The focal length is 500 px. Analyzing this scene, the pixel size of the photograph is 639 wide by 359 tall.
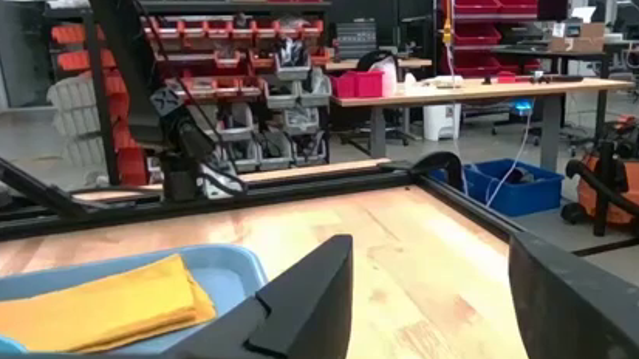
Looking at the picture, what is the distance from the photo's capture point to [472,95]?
248.1 cm

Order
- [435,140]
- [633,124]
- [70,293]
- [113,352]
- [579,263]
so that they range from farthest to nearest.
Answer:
[435,140] → [633,124] → [70,293] → [113,352] → [579,263]

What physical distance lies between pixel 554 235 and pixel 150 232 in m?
2.308

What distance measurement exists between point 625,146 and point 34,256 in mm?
2596

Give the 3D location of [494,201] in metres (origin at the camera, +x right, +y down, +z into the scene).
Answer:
(1.024, 0.132, 2.816)

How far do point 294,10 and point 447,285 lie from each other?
1986 mm

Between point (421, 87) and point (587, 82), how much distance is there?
1005mm

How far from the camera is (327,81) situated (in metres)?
2.354

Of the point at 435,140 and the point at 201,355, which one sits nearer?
the point at 201,355

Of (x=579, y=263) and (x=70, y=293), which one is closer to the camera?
(x=579, y=263)

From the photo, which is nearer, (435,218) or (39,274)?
(39,274)

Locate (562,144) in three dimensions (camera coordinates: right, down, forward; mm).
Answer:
(1987, -283, 3853)

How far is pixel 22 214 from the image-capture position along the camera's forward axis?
2.399 feet

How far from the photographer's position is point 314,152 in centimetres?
243.1

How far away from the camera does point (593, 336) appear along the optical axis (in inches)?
2.65

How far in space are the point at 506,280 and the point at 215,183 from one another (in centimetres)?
45.3

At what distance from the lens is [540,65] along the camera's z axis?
4239 mm

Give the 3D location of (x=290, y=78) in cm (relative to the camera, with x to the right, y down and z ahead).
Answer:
(-12.6, -46.1, 228.7)

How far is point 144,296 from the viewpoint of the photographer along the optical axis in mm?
498

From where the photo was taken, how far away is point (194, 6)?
7.341 ft

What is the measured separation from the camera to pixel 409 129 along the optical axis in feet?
14.957

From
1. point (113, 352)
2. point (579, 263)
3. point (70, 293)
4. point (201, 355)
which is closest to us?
point (201, 355)

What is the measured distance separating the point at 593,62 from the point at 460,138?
1271 millimetres
